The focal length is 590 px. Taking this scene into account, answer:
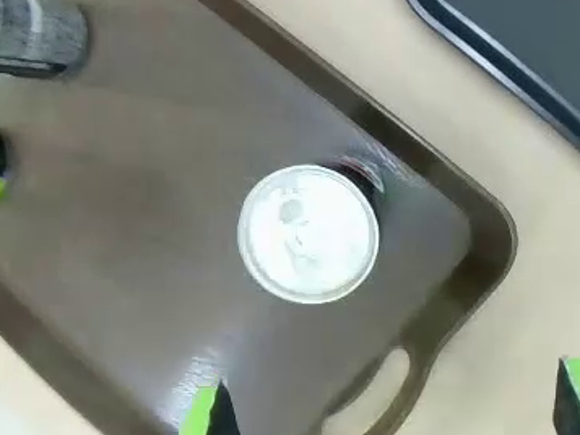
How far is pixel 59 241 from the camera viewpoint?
0.385 metres

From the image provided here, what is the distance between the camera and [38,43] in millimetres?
295

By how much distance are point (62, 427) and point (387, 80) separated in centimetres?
35.4

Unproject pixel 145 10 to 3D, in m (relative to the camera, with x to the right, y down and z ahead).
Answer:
(-0.089, -0.124, 0.336)

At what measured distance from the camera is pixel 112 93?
352mm

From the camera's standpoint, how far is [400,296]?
1.091 ft

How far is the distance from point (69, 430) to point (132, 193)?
0.676 ft

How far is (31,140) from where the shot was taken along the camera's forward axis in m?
0.374

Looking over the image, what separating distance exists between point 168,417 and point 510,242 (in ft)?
0.851

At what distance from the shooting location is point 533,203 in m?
0.307

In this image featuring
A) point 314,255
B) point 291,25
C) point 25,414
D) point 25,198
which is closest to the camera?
point 314,255

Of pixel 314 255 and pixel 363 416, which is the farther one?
pixel 363 416

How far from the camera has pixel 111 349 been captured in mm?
393

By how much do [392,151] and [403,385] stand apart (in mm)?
131

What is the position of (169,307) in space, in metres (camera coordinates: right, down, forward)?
(-0.078, 0.058, 0.373)

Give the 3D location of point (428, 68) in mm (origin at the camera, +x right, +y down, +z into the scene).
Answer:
(74, -81, 307)

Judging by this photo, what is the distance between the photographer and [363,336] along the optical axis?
344 millimetres

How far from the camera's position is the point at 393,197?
322mm

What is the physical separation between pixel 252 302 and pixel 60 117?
0.568ft

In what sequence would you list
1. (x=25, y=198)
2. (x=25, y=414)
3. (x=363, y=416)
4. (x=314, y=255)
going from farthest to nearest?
(x=25, y=414) → (x=25, y=198) → (x=363, y=416) → (x=314, y=255)

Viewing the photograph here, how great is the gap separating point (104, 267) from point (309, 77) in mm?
184

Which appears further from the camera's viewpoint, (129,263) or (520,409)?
(129,263)

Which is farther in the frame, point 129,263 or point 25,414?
point 25,414
